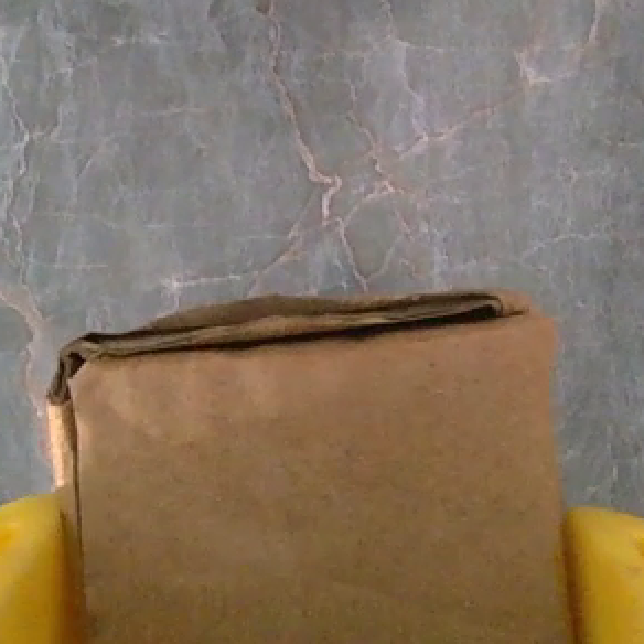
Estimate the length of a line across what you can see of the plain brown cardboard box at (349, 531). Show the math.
True size ~ 4.7 cm
Edge pixels: (82, 550), (559, 517)
Apparent size = sqrt((559 - 82)**2 + (550 - 517)**2) = 478 px
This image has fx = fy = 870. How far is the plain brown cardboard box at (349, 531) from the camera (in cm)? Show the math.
Distance from the camera = focal length * true size / apparent size = 870 * 4.7 / 478 = 8.6 cm
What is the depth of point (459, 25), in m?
0.254
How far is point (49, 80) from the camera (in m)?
0.255
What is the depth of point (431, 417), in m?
0.086
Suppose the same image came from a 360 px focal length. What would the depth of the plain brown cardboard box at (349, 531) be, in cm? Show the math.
Distance from the camera = focal length * true size / apparent size = 360 * 4.7 / 478 = 3.5 cm
